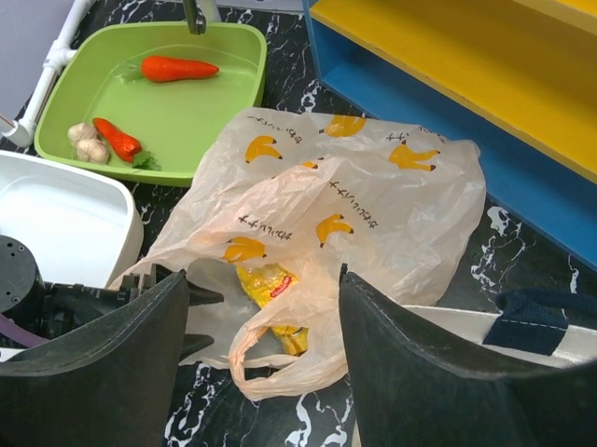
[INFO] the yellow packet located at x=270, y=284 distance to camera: 0.505 m.
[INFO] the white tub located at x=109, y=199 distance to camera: 0.589 m.
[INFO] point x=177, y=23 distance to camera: 0.649 m.
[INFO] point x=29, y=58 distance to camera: 0.784 m.
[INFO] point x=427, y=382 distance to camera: 0.069 m.
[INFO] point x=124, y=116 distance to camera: 0.689 m.
